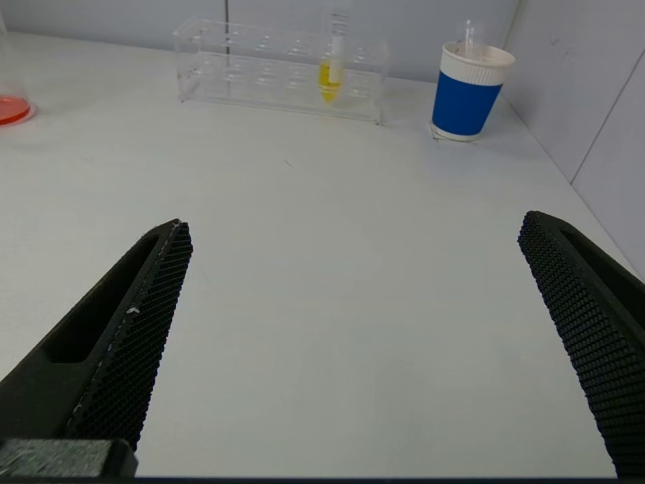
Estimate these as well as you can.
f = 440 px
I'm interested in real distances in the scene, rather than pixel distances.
point-to-point distance the spot at (245, 133)–the spot at (550, 434): 38 centimetres
depth diff the spot at (202, 230) - the spot at (483, 374): 7 centimetres
foreground pick, the spot at (360, 380) vs the spot at (498, 68): the spot at (360, 380)
